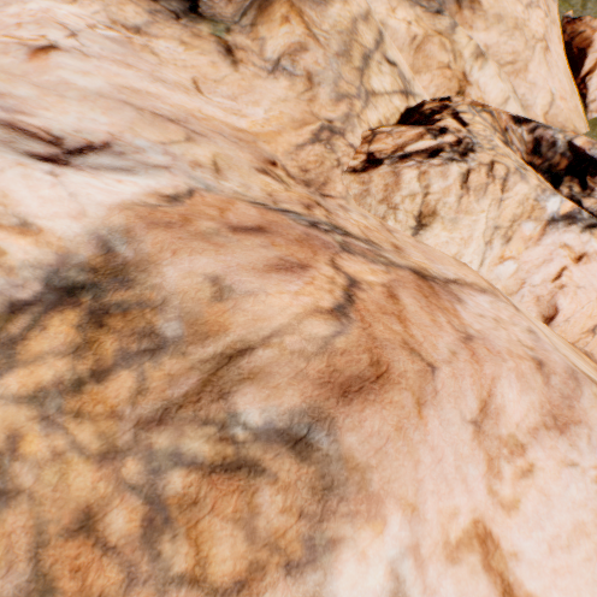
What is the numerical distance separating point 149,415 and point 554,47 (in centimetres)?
1552

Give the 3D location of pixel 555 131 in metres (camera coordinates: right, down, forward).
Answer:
(4.70, -3.01, 6.94)

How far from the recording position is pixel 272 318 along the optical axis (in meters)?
2.36

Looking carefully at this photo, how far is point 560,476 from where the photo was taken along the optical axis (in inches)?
98.7

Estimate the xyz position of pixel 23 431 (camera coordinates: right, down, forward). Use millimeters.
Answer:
(-1446, 714, 2101)

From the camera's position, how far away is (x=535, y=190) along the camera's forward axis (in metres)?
5.35

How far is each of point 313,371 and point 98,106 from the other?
159 inches

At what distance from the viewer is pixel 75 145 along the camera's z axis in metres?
3.53

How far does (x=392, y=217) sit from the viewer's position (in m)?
5.50

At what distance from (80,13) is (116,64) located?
174cm

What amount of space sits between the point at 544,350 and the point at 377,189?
3332 mm

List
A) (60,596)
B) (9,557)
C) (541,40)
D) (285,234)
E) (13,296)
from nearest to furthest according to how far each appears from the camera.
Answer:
(60,596)
(9,557)
(13,296)
(285,234)
(541,40)

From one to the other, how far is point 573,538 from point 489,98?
9799mm

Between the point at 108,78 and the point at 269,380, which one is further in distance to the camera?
the point at 108,78

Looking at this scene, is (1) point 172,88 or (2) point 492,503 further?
(1) point 172,88

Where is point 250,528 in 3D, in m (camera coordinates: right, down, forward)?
(-0.22, 1.09, 1.76)

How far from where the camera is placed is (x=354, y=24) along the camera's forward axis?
26.0 ft

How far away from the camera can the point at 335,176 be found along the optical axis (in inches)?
233

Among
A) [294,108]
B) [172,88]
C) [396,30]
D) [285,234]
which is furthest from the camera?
[396,30]

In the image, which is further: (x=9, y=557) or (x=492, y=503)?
(x=492, y=503)

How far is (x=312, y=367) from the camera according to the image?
216cm

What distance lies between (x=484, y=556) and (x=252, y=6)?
8974mm

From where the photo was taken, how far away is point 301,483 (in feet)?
6.06
